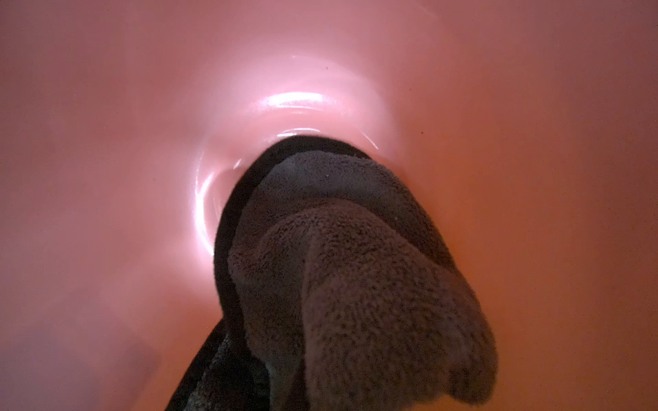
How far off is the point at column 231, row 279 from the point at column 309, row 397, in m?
Approx. 0.076 meters.
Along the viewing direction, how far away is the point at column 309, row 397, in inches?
Approx. 2.7 inches.
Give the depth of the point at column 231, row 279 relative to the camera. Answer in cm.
Approx. 12.7 centimeters.
